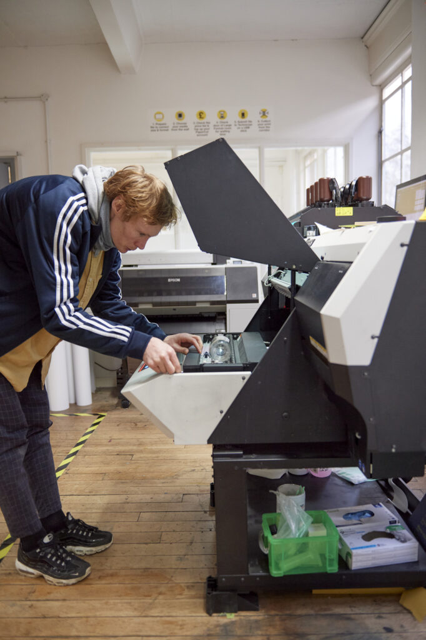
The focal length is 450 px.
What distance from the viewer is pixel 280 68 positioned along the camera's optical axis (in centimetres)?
423

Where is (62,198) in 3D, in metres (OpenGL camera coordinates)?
(-0.42, 0.34, -1.25)

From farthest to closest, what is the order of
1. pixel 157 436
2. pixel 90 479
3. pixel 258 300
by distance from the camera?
pixel 258 300
pixel 157 436
pixel 90 479

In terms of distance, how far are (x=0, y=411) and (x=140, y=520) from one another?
80 centimetres

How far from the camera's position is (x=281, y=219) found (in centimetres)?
131

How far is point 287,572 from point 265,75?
422 centimetres

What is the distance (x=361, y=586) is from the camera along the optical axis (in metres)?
1.36

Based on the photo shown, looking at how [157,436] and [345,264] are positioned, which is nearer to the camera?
[345,264]

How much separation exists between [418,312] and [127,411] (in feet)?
8.82

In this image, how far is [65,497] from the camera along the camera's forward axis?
210 cm

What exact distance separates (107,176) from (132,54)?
3.16 meters

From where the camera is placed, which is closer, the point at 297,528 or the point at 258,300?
the point at 297,528

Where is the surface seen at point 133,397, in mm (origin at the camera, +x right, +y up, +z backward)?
(-232, -226, -1306)

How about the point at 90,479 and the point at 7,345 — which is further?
the point at 90,479

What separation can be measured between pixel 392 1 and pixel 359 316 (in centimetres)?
376

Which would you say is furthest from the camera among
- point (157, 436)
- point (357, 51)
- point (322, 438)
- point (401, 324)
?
point (357, 51)

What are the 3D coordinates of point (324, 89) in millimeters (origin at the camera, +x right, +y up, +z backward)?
(1054, 2183, -4242)

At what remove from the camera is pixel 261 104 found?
14.0 ft

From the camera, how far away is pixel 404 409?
107cm

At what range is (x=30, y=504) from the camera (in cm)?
153

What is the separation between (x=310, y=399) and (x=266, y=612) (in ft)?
2.22

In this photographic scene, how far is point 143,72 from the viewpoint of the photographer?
4223mm

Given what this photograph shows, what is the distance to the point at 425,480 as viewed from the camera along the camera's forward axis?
7.06 ft
